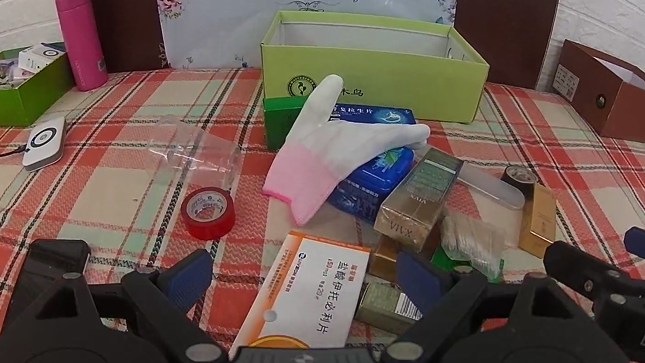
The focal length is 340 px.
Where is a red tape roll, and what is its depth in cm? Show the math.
Pixel: (215, 200)
Edge pixels: (183, 219), (233, 207)
Span in pixels = √((233 − 183)² + (219 − 207)²) = 51 px
Real span ≈ 4.4 cm
Depth = focal length × real span ÷ span in pixels = 340 × 4.4 ÷ 51 = 29.3 cm
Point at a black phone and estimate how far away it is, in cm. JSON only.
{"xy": [49, 258], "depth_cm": 23.5}
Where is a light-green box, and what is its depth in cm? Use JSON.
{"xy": [421, 67], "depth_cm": 37.0}
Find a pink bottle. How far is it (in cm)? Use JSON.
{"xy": [74, 9], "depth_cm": 41.0}
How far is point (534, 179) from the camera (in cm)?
31.7
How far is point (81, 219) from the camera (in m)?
0.281
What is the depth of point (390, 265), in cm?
23.7
